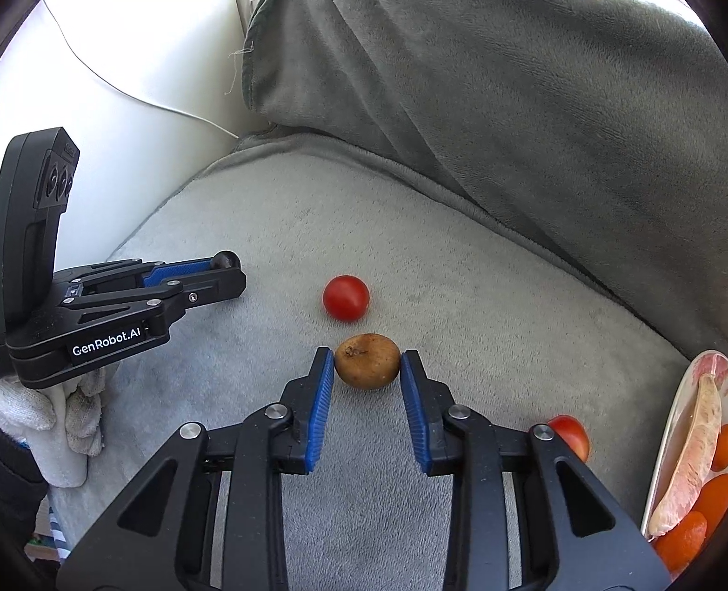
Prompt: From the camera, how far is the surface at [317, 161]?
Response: 25.3cm

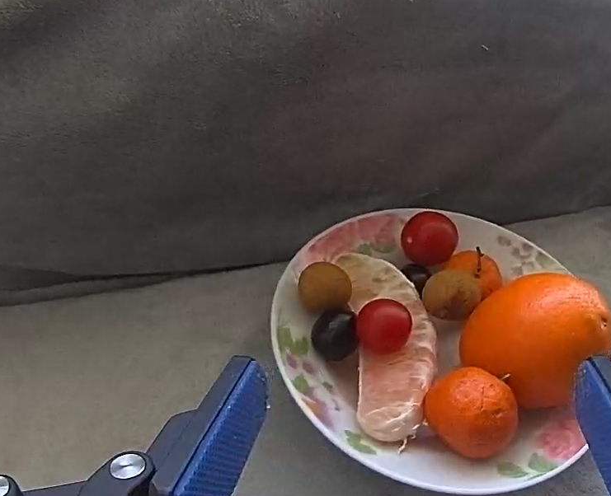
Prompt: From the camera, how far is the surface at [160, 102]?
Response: 21.0cm

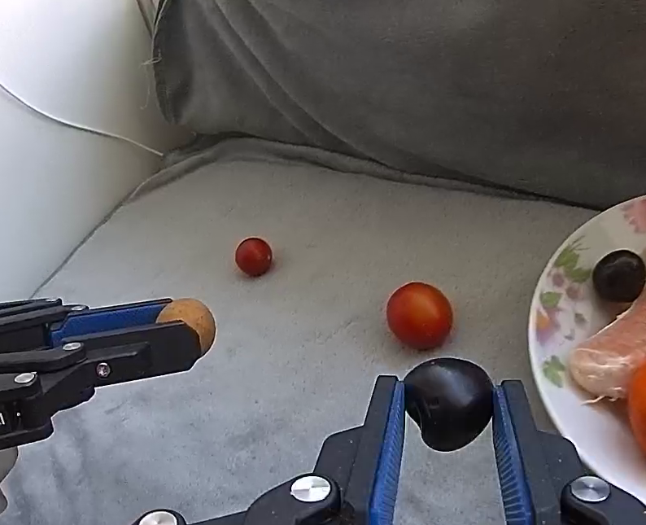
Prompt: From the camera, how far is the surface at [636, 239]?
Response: 21.1cm

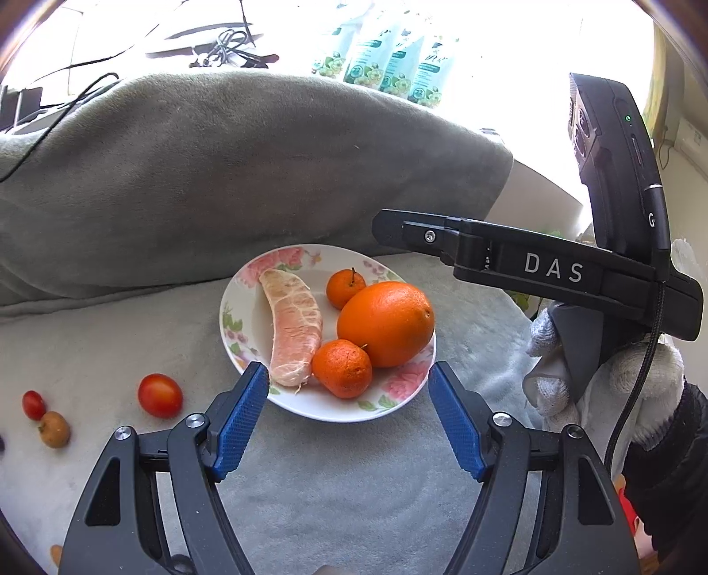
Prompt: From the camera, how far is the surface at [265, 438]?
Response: 16.0cm

